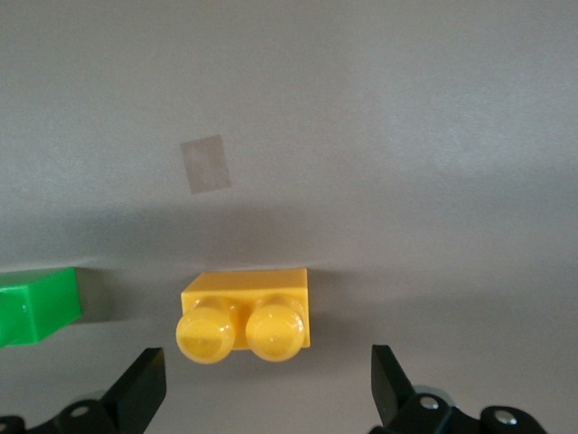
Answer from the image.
* **nearer the camera, the spot at pixel <267, 295> or the spot at pixel <82, 421>:** spot at pixel <82, 421>
* **camera-to-spot at pixel <5, 165> distance (m):** 0.199
* **the spot at pixel <281, 171> camera depth (m):** 0.199
* **distance between the spot at pixel <267, 295> and the spot at pixel <281, 171> (m):** 0.071
* **depth reading for the spot at pixel <418, 15> (m):** 0.188
* **distance from camera to the spot at pixel <135, 338> (m):** 0.210
* **Euclidean distance the spot at pixel <418, 15> to the spot at pixel <135, 338> (m):** 0.246
* **range to the spot at pixel <64, 250> (m):** 0.205
